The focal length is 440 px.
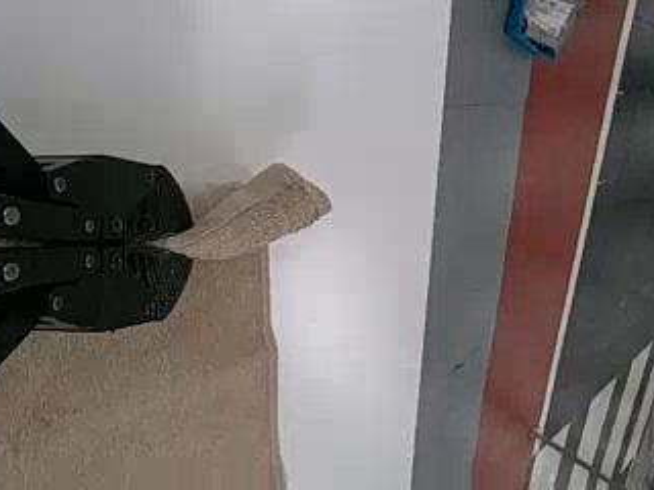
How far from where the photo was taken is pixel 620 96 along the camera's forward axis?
2498 millimetres

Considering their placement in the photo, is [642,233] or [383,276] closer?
[383,276]

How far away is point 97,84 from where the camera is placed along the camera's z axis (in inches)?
8.82

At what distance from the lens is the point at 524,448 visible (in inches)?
124.83

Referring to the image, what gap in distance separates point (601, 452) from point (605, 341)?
1914 mm

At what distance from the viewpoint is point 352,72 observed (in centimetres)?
31.2

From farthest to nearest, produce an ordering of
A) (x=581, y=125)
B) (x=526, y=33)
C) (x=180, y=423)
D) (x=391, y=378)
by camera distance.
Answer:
(x=581, y=125), (x=526, y=33), (x=391, y=378), (x=180, y=423)

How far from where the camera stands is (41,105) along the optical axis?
0.213 meters

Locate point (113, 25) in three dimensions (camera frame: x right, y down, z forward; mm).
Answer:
(-106, -109, 220)

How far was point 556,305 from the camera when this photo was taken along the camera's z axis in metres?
2.775

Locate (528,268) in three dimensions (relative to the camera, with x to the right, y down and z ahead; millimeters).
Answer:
(1101, 129, 2378)

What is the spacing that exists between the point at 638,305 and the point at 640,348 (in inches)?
33.21

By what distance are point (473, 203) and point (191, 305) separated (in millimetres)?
1748

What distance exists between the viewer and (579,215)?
102.32 inches

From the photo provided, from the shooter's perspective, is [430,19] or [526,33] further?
[526,33]

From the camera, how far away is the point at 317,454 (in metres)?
0.419

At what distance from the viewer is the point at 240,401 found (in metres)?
0.333

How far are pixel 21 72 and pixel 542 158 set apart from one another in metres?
2.298

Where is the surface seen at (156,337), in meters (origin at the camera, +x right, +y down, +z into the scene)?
(-0.107, 0.058, 0.280)

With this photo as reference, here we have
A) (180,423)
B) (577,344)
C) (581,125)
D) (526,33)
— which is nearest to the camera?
(180,423)

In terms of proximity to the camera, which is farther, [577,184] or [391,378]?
[577,184]

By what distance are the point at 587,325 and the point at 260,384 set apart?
141.60 inches

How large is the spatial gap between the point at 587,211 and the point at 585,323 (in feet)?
3.417
